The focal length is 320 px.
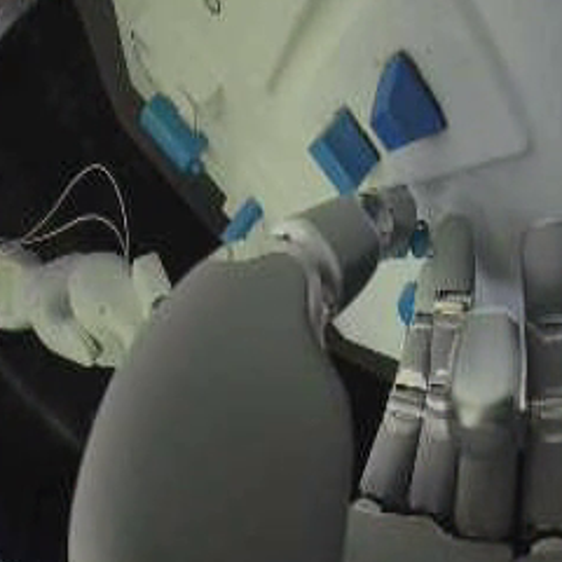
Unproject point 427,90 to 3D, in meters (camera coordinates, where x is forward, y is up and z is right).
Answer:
(0.080, 0.045, 0.040)

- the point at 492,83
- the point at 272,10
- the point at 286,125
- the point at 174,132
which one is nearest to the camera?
the point at 492,83

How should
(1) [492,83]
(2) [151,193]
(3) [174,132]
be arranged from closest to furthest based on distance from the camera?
(1) [492,83] → (3) [174,132] → (2) [151,193]

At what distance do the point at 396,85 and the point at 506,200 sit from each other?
5.0 centimetres

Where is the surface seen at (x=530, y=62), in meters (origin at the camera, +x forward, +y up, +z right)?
(0.057, 0.047, 0.059)

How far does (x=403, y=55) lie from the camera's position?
0.259ft

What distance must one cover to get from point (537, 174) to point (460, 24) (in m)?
0.044

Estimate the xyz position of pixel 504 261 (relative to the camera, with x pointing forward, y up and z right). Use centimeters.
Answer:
(10.6, 0.8, 8.8)

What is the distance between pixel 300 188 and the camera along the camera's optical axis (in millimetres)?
201

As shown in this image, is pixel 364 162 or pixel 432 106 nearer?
pixel 432 106

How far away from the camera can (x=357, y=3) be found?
8.0cm

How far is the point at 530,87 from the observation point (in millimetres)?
61

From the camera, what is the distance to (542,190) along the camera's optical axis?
0.075 m

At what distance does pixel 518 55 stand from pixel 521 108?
0.042 feet

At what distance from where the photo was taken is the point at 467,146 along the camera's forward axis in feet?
0.268

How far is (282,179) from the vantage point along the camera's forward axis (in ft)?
0.705

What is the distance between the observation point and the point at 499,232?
0.100m

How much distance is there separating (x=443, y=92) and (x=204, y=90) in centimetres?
15.5

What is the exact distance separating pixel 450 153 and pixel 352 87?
3.9 cm

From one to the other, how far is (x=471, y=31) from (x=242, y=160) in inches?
8.05

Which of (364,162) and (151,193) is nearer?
(364,162)

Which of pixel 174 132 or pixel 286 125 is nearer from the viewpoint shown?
pixel 286 125

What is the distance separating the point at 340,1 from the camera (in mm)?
85
